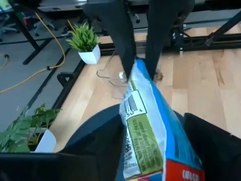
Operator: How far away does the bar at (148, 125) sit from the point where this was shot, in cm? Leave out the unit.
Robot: 8.0
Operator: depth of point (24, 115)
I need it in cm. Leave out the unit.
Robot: 42.2
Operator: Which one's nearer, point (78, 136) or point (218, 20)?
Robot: point (78, 136)
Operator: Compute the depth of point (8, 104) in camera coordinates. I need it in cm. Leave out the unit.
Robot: 221.2
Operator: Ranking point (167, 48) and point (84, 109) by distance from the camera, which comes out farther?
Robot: point (167, 48)
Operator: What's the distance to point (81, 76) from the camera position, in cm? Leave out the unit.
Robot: 69.9
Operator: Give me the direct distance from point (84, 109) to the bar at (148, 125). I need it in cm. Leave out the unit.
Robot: 50.3
